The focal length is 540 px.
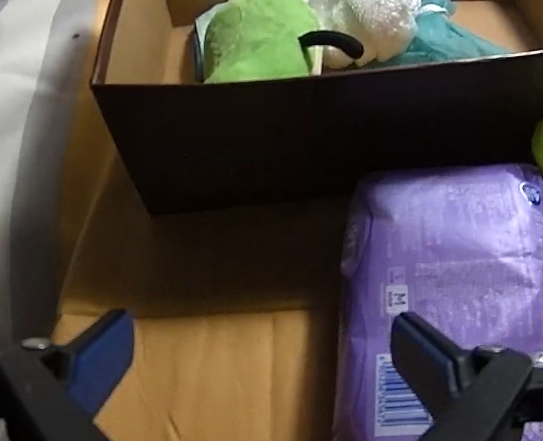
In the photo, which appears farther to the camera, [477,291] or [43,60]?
[43,60]

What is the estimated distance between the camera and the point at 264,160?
0.923 feet

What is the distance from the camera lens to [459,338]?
206 millimetres

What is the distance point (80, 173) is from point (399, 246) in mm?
251

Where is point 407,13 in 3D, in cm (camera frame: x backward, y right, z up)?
(-32.7, 9.0, 13.6)

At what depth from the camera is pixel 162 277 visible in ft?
1.001

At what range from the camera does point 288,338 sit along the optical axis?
0.278 metres

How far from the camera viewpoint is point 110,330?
0.123m

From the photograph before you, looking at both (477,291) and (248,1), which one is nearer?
(477,291)

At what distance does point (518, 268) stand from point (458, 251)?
2.8 centimetres

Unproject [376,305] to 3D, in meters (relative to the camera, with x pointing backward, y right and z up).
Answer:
(-0.224, 0.045, -0.037)

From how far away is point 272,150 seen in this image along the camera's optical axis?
27.2 cm

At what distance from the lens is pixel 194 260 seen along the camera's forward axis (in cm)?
31.0

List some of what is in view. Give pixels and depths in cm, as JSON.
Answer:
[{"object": "dark cardboard box", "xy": [320, 137], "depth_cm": 26.2}, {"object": "green plush", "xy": [256, 46], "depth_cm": 28.4}, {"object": "teal cloth", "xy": [450, 40], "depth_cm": 35.1}, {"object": "purple soft pack", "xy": [452, 279], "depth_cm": 22.0}]

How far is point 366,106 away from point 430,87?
31 millimetres

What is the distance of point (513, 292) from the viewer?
21.0 cm

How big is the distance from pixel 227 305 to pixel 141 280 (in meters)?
0.054

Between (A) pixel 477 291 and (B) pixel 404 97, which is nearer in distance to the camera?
(A) pixel 477 291
